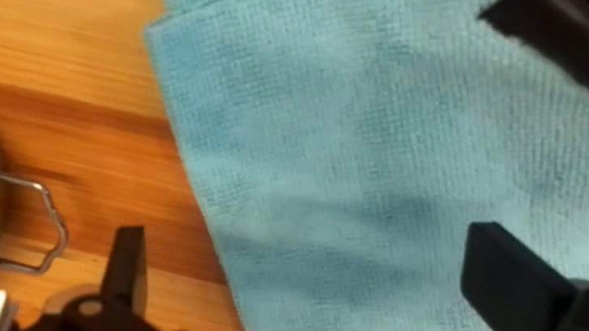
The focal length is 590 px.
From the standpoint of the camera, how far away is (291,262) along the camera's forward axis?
22.0 cm

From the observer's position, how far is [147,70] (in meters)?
0.195

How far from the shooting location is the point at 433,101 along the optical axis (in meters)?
0.193

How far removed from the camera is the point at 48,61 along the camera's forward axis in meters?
0.194

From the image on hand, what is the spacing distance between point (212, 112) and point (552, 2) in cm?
10.2

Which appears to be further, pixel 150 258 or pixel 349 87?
pixel 150 258

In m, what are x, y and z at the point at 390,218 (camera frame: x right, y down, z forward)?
(0.032, 0.018, 0.209)

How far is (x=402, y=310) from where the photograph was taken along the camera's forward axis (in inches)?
8.90

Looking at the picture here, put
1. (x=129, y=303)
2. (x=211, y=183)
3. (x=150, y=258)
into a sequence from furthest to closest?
(x=150, y=258) → (x=211, y=183) → (x=129, y=303)

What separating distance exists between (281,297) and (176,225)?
49mm

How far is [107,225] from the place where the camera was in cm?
21.9

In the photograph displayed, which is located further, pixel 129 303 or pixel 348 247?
pixel 348 247

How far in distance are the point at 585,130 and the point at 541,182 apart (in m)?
0.020

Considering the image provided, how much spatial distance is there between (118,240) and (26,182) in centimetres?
6.5

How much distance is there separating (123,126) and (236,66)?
49 mm

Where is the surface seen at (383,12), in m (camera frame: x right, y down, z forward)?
(0.025, -0.045, 0.180)

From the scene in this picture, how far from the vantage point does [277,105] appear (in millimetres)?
193

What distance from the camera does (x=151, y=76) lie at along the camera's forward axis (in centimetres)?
19.6

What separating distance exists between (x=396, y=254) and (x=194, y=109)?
0.088m

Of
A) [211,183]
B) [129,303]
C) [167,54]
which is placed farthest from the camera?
[211,183]

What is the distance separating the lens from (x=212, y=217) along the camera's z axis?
0.688 feet

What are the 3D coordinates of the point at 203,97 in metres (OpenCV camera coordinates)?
(-0.030, -0.022, 0.190)
